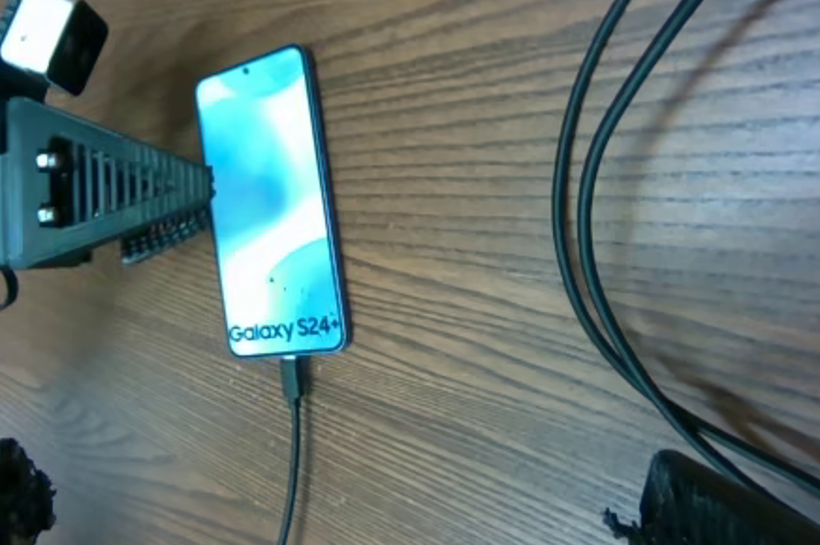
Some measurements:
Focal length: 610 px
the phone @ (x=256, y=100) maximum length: 0.159 m
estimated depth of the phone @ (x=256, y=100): 0.328 m
